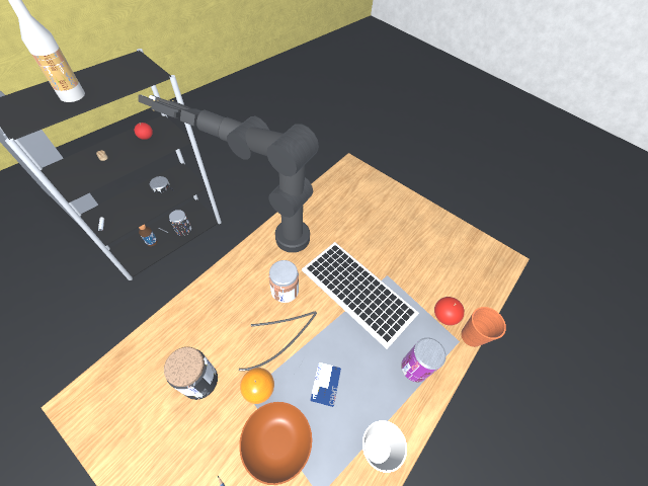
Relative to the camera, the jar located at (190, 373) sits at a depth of 65.1 cm.
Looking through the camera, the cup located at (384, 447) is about 71.3 cm away.
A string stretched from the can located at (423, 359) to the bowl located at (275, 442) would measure 34.9 cm.
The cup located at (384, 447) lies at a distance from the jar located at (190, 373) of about 42.2 cm.
